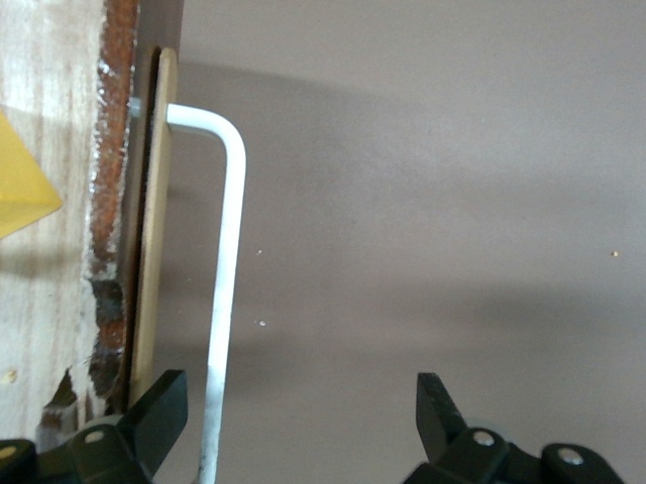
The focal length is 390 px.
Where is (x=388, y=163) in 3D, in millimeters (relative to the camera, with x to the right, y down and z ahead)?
(49, -65, 309)

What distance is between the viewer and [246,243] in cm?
29.5

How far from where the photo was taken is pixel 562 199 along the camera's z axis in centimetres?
33.8

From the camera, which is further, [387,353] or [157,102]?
[387,353]

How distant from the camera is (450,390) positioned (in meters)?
0.33

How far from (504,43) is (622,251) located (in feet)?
0.70

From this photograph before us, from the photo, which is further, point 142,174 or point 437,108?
point 437,108

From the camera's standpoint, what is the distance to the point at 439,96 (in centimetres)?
31.3

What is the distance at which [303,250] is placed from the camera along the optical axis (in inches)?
11.90

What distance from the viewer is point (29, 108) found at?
13.0 centimetres

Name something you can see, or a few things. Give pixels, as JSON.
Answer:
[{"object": "handle bar", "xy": [227, 272]}]

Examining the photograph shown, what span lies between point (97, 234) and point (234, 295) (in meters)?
0.19

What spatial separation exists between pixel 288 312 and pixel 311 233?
0.208 ft

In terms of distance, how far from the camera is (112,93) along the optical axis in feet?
0.35

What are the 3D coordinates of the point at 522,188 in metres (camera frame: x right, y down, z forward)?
(0.167, -0.050, 0.330)

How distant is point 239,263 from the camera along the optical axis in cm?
29.5

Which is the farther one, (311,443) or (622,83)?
(622,83)

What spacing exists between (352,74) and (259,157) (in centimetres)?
9.7
